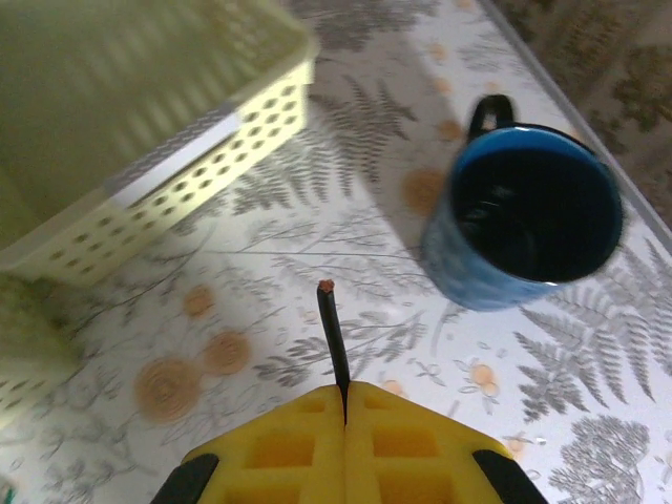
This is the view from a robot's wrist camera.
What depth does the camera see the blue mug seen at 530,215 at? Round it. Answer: The depth is 0.27 metres.
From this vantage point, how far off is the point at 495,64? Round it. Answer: Approximately 0.34 metres.
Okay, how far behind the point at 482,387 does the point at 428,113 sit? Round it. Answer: 0.07 metres.
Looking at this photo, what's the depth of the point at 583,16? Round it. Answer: I'd say 0.34 metres.
